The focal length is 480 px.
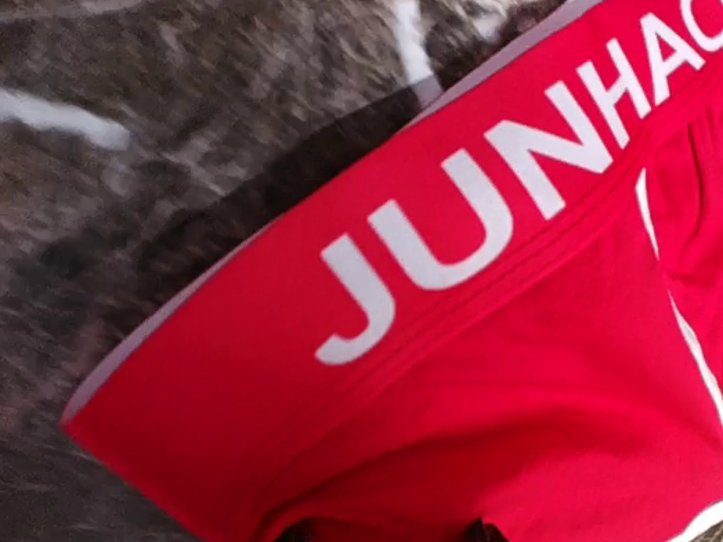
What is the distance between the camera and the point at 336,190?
0.243 feet

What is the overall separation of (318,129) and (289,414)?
0.160 ft

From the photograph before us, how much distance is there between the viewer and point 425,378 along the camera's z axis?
86 mm

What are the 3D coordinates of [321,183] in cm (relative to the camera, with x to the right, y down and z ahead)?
(-0.7, -1.5, 8.1)

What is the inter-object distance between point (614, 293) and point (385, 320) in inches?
2.09

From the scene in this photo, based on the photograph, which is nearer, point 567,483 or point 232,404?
point 232,404

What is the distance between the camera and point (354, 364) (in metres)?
0.079

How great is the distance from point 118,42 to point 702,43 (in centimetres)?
12.6

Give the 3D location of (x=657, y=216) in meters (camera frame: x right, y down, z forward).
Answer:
(0.069, -0.014, 0.096)

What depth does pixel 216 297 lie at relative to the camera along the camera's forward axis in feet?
0.238

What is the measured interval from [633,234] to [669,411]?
0.054 meters

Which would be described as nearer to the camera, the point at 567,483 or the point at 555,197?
the point at 555,197

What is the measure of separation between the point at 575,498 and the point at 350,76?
0.110 m

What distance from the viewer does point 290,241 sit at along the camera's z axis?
0.240 feet

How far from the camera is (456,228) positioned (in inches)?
2.99

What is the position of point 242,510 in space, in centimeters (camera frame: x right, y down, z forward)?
(-2.3, 4.6, 8.2)

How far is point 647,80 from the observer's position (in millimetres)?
84

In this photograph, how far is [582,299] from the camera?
0.299 ft

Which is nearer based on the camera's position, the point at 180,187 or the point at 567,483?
the point at 180,187

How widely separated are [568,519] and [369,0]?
12.8 centimetres

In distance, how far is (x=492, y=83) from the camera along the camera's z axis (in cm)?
7.7
